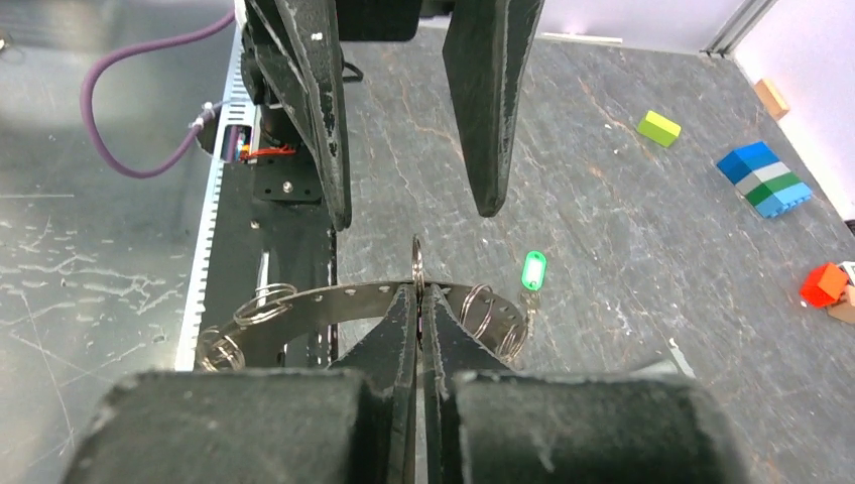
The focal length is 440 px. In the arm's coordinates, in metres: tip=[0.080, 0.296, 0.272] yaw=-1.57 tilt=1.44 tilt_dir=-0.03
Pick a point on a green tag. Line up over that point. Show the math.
Green tag: pixel (535, 259)
Spot straight below the gripper: (367, 420)
Offset right in the picture ≈ 0.172 m
Offset up in the picture ≈ 0.169 m
Picture right, in the arm's axes = (cos(yaw), sin(yaw)) = (cos(-1.57), sin(-1.57)) = (0.001, -1.000)
Picture up, in the arm's axes = (-sin(yaw), cos(yaw)) = (1.000, 0.001)
Move = offset right × picture right + offset up × picture up = 0.172 × (0.001, -1.000) + 0.169 × (1.000, 0.001) = (0.169, -0.172) m
Goal = tip + move = (0.080, 0.296) + (0.169, -0.172) = (0.249, 0.124) m
Length of the move = √(0.169² + (-0.172)²) = 0.241 m
Already lined up (within 0.02 m)? 0.241 ≥ 0.02, so no
